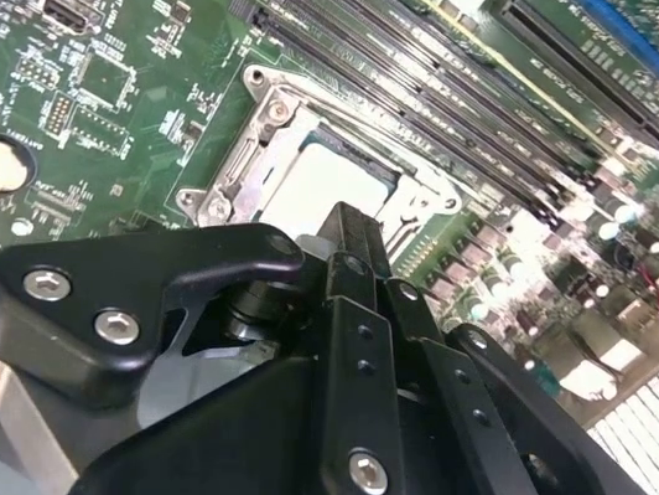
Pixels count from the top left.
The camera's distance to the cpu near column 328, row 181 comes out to 195 millimetres.
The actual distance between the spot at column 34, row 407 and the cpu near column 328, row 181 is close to 145 millimetres.
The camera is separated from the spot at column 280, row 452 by 68 millimetres.
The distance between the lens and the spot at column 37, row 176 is 191 millimetres.
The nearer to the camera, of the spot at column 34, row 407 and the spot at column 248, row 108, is the spot at column 34, row 407.
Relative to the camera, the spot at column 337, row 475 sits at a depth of 60 millimetres.
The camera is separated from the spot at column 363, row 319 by 96 millimetres.
